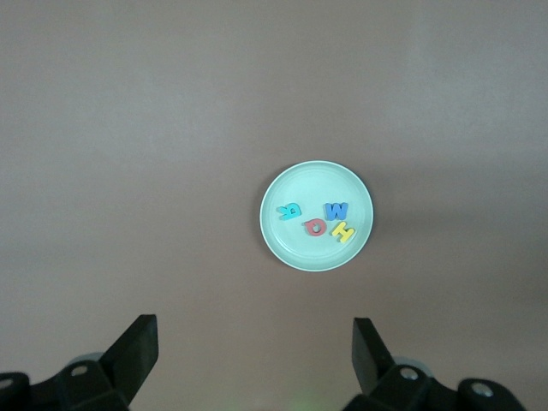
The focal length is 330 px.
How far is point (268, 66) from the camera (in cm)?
55.9
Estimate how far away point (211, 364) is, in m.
0.661
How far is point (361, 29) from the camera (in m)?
0.551
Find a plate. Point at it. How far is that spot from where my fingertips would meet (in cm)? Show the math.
Where the fingertips would meet: pixel (255, 334), depth ≈ 16.4 cm
Plate: pixel (317, 205), depth ≈ 60.2 cm
Ahead = object depth - fingertip depth = 60.2 - 16.4 = 43.8 cm
Right of the fingertips ≈ 8.4 cm
Down from the fingertips ≈ -6.8 cm
Straight-line distance = sqrt(ahead^2 + right^2 + down^2) = sqrt(43.8^2 + 8.4^2 + (-6.8)^2) = 45.1 cm
